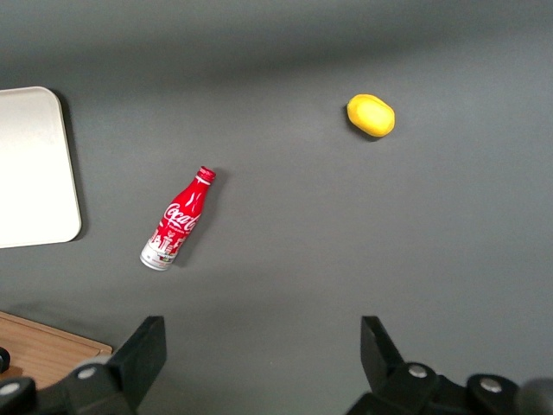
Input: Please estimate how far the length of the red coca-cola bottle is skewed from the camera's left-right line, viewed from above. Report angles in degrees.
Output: 57°.
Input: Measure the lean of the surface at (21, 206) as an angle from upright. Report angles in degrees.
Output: 90°.
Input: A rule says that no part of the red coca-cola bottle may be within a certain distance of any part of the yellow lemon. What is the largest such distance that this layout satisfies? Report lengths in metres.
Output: 0.24m.
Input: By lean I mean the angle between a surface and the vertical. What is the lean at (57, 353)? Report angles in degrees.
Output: 0°.
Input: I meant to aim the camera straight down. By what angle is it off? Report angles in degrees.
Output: 7°.
